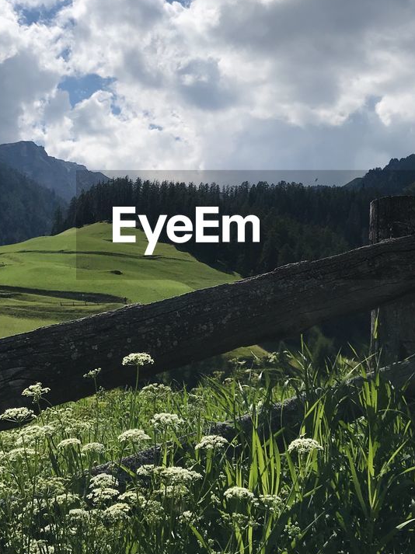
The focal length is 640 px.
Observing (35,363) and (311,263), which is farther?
(311,263)

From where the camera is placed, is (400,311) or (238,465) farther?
(400,311)

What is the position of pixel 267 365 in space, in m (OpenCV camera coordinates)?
(0.50, 0.74, 5.48)

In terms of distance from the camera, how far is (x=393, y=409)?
372cm

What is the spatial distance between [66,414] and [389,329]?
2430mm

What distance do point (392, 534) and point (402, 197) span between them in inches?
115

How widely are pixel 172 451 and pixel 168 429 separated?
0.16 meters

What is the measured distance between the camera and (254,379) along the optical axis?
499 cm

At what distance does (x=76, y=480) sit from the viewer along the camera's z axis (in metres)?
2.97

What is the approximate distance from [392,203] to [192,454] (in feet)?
8.50

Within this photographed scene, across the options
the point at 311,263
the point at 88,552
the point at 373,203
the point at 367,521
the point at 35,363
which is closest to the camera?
the point at 88,552

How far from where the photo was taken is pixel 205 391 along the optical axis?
5.47 metres

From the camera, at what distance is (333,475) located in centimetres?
307

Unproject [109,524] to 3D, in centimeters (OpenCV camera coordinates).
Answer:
(-44, 110, 294)

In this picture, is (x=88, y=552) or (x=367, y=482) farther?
(x=367, y=482)

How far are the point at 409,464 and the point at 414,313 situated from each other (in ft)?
5.69

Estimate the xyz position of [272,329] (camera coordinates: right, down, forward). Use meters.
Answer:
(0.43, 0.34, 4.29)

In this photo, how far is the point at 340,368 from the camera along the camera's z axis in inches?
196

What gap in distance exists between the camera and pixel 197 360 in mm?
4139

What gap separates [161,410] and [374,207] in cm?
233

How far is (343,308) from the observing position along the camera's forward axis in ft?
14.7

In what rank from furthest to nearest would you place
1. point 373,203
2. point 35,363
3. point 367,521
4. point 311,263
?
point 373,203 > point 311,263 > point 35,363 > point 367,521

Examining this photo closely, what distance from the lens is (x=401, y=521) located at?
3.11 metres
